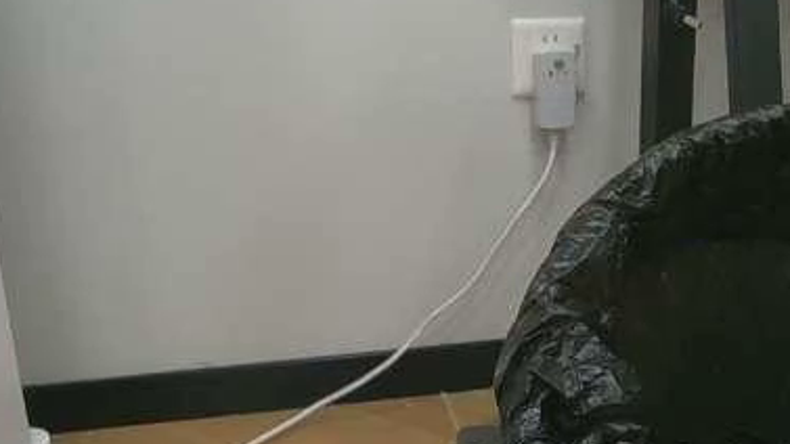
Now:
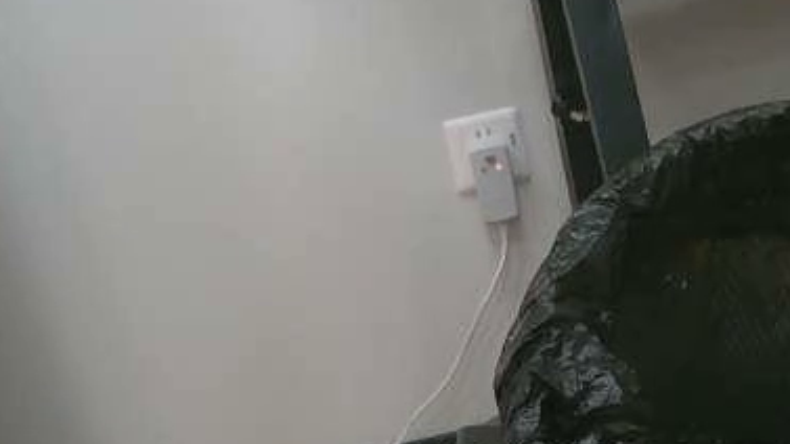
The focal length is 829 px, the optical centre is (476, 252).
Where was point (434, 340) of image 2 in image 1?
[457, 244]
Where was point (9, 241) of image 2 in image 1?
[12, 56]
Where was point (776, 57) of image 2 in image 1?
out of view
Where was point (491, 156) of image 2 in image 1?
[559, 60]
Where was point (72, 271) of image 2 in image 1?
[80, 103]
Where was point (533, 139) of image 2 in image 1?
[596, 57]
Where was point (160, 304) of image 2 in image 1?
[173, 158]
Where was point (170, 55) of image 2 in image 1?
out of view
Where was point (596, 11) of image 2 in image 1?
out of view
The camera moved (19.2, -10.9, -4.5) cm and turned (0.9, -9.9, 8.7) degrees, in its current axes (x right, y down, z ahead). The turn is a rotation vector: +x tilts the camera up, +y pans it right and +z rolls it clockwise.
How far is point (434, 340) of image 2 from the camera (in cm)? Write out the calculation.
In image 1: (457, 244)
Lens distortion: small
With the camera's turn undone = (457, 244) rotated by (-0.9, 9.9, -8.7) degrees = (601, 249)
Shift in x = 601 − 434 = 167 px
Pixels from centre = 601 − 476 = 125 px
Depth = (focal length × move right − pixels from centre × move ahead) ÷ shift = (829 × 19.2 − 125 × (-4.5)) ÷ 167 = (15916.8 − (-562.5)) ÷ 167 = 16479.3 ÷ 167 = 98.7 cm
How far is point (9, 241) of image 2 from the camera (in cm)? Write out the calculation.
In image 1: (12, 56)
Lens distortion: small
With the camera's turn undone = (12, 56) rotated by (-0.9, 9.9, -8.7) degrees = (165, 141)
Shift in x = 165 − 9 = 156 px
Pixels from centre = 165 − 476 = -311 px
Depth = (focal length × move right − pixels from centre × move ahead) ÷ shift = (829 × 19.2 − (-311) × (-4.5)) ÷ 156 = (15916.8 − 1399.5) ÷ 156 = 14517.3 ÷ 156 = 93.1 cm
